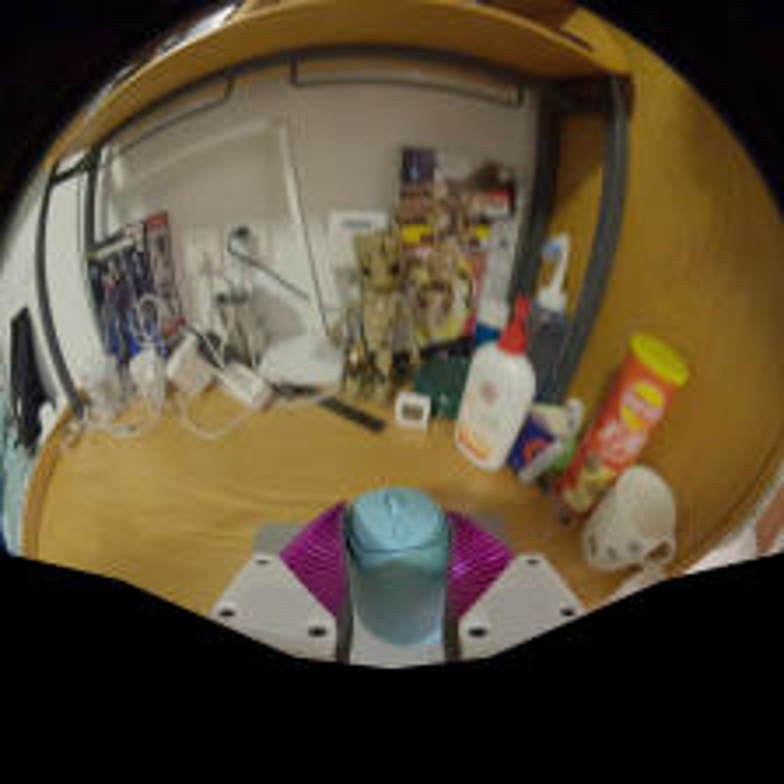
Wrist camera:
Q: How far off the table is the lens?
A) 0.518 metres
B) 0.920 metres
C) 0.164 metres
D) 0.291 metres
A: D
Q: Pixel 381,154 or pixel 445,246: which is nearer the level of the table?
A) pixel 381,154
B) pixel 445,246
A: B
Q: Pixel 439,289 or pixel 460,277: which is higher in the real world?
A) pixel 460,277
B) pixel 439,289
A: A
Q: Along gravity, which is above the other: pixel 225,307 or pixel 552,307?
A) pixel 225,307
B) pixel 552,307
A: B
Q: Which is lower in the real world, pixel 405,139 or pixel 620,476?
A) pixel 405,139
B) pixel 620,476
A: B
